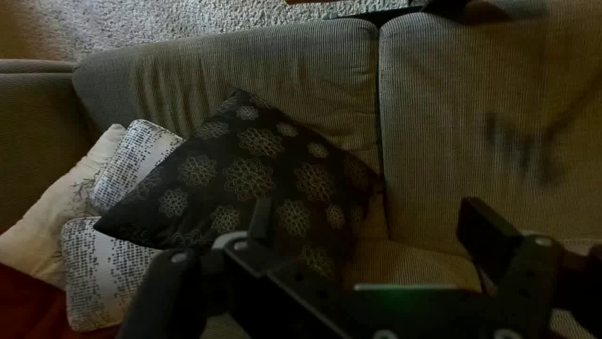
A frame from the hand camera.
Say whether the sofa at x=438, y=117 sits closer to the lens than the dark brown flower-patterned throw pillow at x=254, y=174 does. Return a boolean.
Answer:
False
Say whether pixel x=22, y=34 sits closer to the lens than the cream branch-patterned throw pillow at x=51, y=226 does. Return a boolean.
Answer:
False
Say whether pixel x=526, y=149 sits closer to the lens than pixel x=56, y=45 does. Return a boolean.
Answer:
True
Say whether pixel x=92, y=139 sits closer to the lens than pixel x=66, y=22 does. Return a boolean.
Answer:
True
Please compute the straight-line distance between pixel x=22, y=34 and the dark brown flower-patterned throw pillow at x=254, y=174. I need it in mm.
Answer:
Roughly 1433mm
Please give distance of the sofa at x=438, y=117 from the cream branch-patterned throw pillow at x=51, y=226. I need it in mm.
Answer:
Roughly 964mm
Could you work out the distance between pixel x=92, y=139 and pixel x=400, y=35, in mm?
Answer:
Roughly 894mm
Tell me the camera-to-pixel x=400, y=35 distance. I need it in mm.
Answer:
Roughly 785mm
